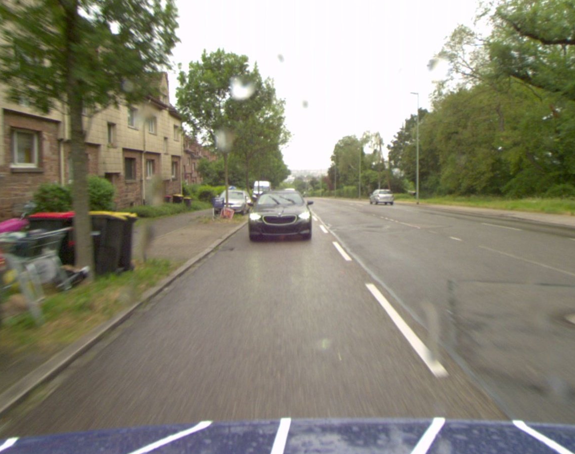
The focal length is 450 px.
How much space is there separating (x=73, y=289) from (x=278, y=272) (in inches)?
141

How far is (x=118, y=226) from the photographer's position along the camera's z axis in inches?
288

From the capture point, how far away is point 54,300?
6.22 metres

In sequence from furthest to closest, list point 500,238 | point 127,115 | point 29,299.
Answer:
point 500,238 → point 127,115 → point 29,299

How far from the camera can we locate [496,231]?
48.2 feet

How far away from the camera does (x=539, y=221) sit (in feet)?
64.1

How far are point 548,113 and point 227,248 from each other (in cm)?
3471

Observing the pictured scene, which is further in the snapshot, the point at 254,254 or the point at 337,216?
the point at 337,216

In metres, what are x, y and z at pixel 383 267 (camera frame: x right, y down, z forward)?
(1.83, 0.75, 8.74)

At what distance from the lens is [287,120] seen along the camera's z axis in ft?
102

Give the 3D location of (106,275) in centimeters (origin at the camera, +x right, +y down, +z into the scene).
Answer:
(-270, 71, 683)

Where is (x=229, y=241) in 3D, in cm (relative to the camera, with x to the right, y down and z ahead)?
(-184, 44, 1434)

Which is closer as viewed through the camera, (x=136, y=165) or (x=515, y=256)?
(x=515, y=256)

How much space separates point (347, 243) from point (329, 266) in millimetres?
3324

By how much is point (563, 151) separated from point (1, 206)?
42305 millimetres

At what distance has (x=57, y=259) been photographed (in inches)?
272

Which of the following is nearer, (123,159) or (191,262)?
(191,262)

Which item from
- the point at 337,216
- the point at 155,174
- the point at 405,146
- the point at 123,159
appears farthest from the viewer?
the point at 405,146

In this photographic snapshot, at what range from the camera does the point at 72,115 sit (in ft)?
20.4

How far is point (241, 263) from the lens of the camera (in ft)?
33.7

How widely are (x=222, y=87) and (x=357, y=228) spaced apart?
30.4 feet

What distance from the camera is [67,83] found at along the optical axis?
6.15 meters

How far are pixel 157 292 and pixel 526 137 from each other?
38025 millimetres
